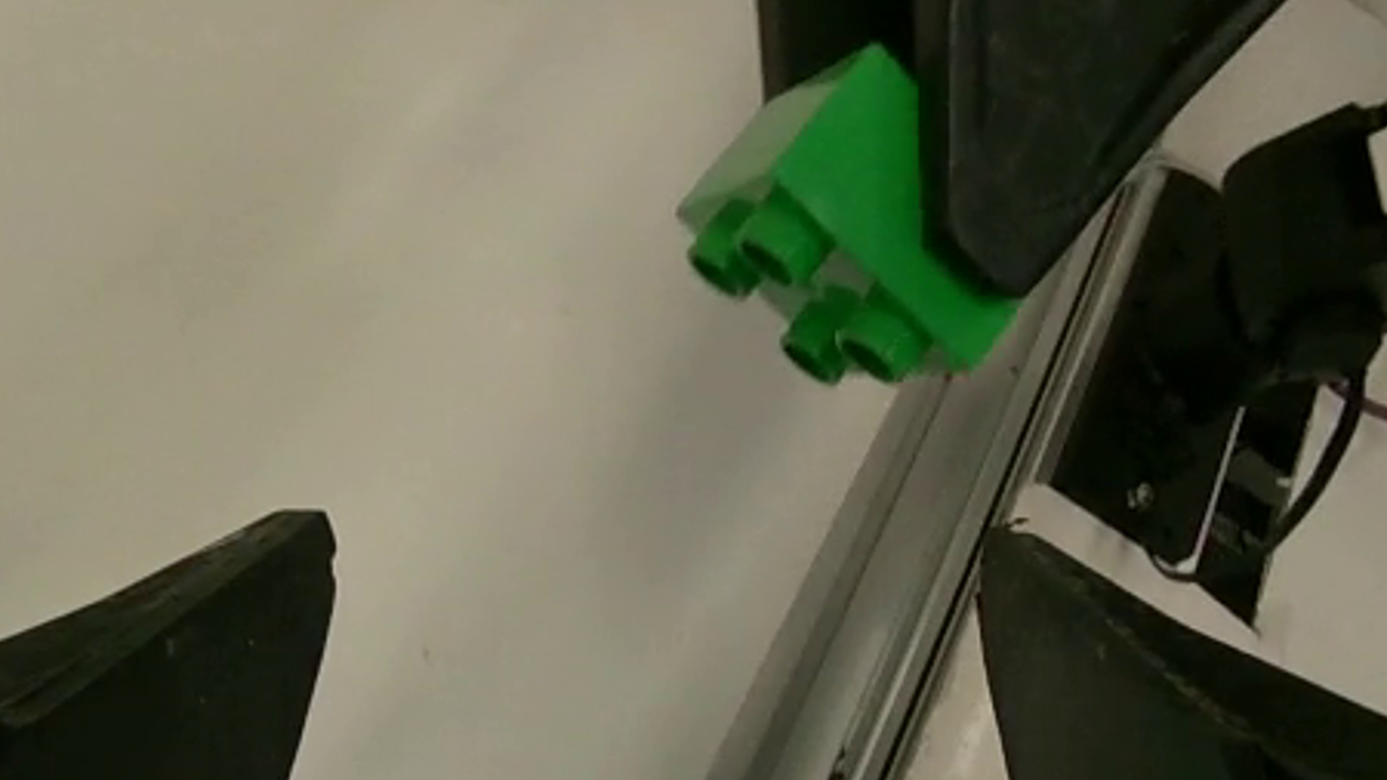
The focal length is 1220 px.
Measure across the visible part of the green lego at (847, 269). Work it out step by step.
Real size ≈ 3.6 cm
Edge pixels: (769, 102), (899, 378)
Size in the image = √((899 - 769)² + (378 - 102)²) = 305 px
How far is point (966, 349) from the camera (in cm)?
13.1
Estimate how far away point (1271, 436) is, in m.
0.562
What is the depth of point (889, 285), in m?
0.128
